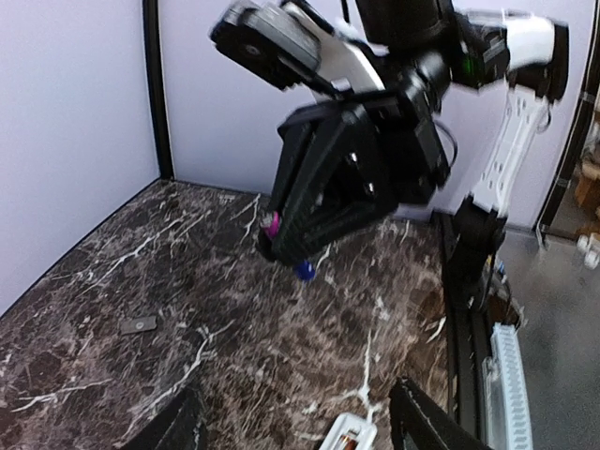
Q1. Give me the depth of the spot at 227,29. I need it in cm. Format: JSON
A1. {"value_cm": 13.4}

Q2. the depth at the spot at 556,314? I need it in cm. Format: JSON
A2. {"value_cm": 43.9}

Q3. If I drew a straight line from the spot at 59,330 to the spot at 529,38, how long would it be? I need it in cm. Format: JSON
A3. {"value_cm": 74.9}

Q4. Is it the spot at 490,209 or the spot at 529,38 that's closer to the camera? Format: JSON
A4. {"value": "spot at 529,38"}

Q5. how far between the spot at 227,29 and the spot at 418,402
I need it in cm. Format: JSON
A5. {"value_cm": 16.8}

